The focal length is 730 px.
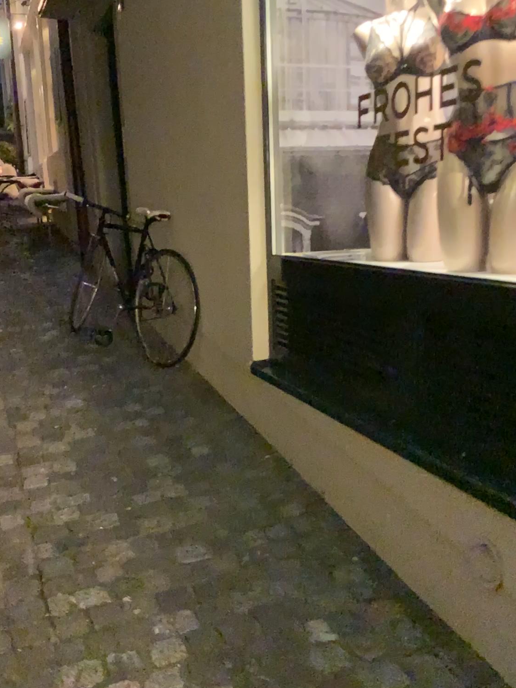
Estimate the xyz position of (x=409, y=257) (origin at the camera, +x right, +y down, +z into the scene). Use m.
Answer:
(0.55, -0.31, 2.67)

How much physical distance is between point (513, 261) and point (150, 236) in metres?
2.84

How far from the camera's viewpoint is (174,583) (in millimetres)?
2168

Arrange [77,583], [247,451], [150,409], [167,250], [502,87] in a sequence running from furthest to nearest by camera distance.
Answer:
[167,250] > [150,409] > [247,451] > [77,583] > [502,87]

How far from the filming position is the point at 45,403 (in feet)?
11.9

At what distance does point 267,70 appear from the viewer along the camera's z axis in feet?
9.63

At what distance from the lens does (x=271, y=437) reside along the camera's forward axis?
3053mm

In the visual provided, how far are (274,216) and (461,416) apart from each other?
4.65 ft

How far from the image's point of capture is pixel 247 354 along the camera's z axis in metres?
3.31

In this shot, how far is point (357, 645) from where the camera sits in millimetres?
1877

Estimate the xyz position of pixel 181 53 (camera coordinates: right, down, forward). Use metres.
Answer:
(-0.40, -1.50, 3.79)

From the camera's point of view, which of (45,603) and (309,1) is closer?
(45,603)

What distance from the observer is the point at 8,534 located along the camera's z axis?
244cm

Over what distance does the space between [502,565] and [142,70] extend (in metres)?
3.85

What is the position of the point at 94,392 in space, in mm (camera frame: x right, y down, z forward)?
(-845, 252, 3784)

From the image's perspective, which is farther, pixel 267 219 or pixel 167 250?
pixel 167 250

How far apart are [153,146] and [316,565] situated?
3.03 metres

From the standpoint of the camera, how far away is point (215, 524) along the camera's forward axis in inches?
98.1

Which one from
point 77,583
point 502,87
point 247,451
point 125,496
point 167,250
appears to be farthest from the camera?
point 167,250

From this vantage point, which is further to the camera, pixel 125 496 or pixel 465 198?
pixel 125 496

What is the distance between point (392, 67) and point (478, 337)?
1.16 meters

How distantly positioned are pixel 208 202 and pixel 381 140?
3.71ft

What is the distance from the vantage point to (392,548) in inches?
85.9
